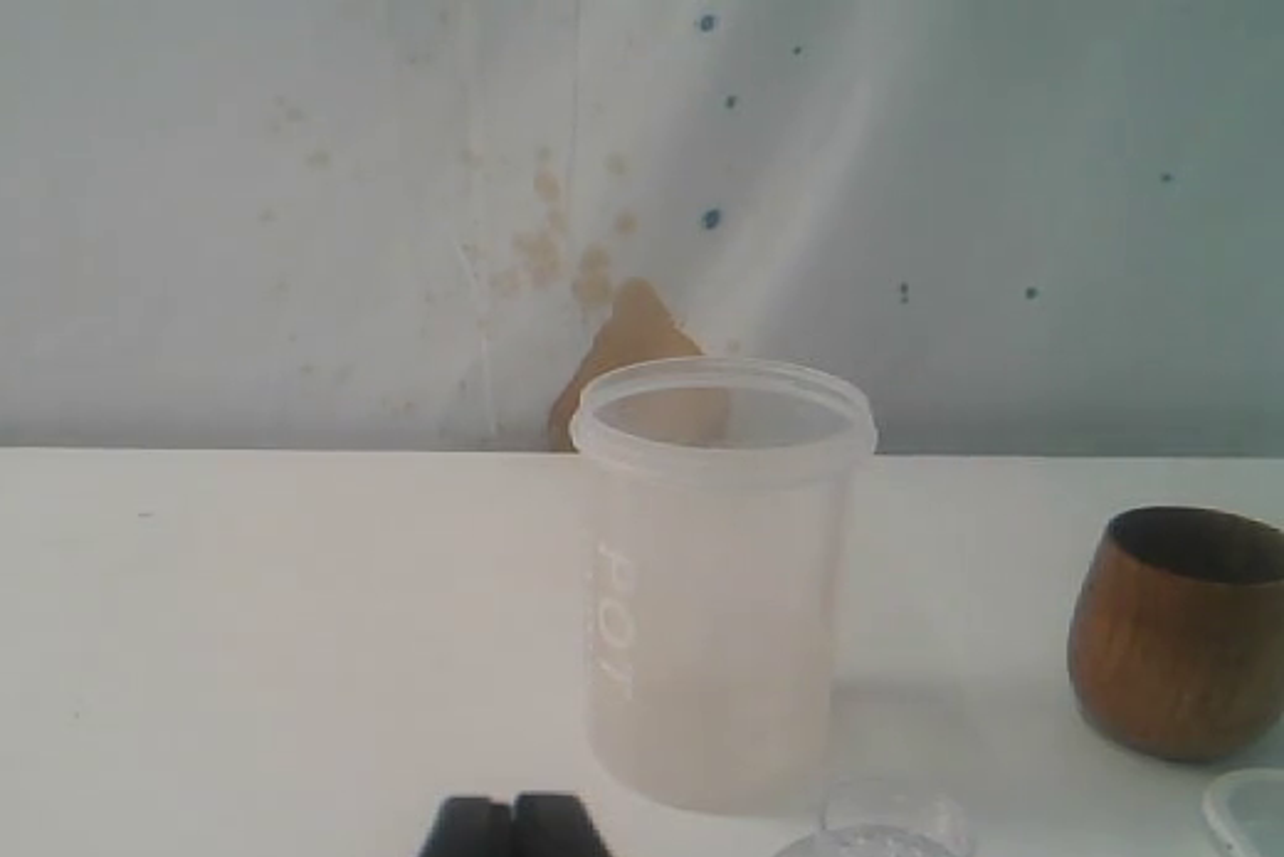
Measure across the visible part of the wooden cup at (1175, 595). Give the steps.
True span ~ 9.1 cm
Edges: (1175, 507), (1175, 761)
Span in the image = 761 - 507 = 254 px
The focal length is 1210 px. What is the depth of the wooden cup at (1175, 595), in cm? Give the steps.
Depth = focal length * true span / span in the image = 1210 * 9.1 / 254 = 43.4 cm
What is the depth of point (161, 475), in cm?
69.2
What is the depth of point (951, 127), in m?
0.635
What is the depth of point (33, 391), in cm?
74.1
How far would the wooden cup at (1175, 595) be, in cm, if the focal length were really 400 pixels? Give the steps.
Depth = focal length * true span / span in the image = 400 * 9.1 / 254 = 14.3 cm
